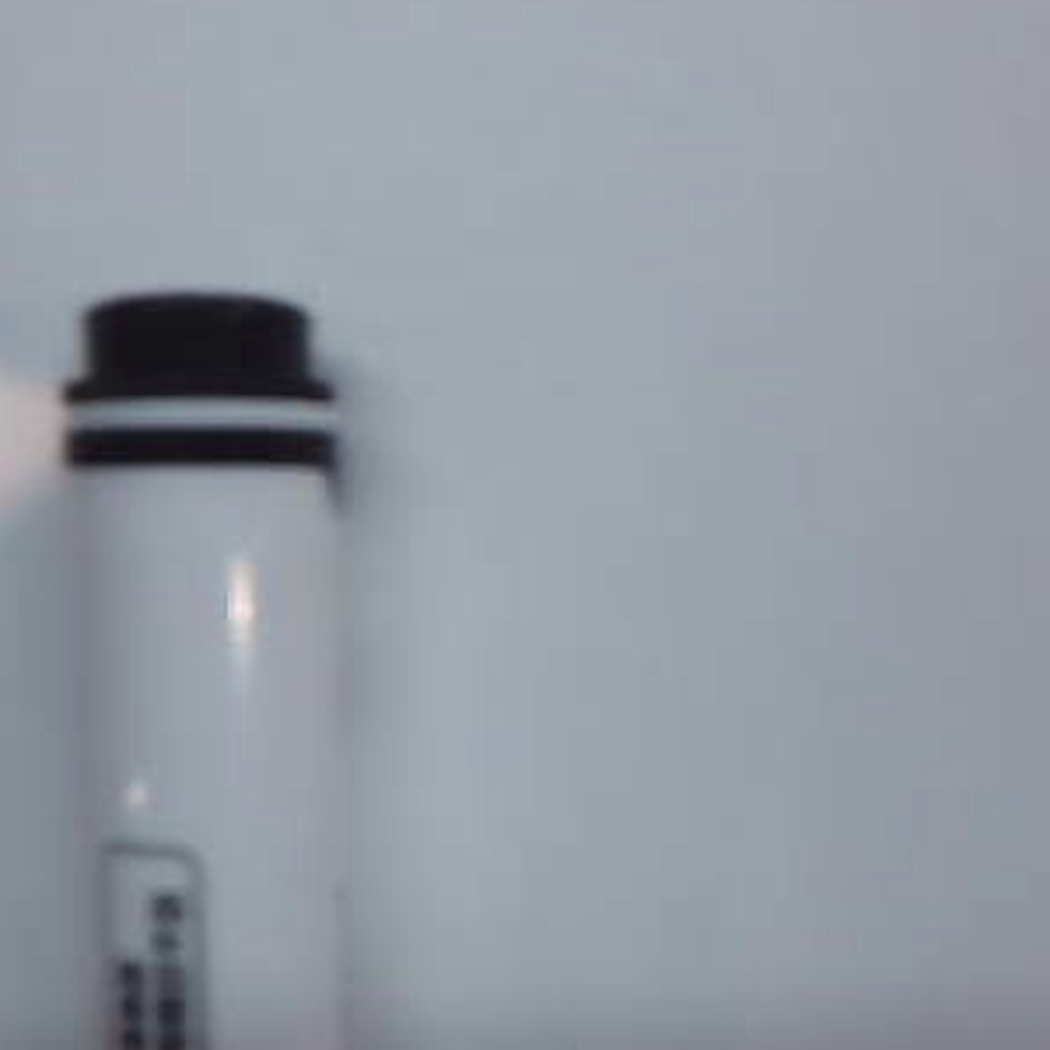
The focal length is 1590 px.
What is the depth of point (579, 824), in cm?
9.8
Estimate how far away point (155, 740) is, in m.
0.083
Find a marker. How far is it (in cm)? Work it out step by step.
Pixel: (201, 449)
Opposite edges: (103, 934), (337, 931)
Span in pixels = √((337 − 103)² + (934 − 931)²) = 234 px
Physical span ≈ 1.3 cm
Distance from the camera = focal length × physical span ÷ span in pixels = 1590 × 1.3 ÷ 234 = 8.8 cm
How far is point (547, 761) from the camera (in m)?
0.098
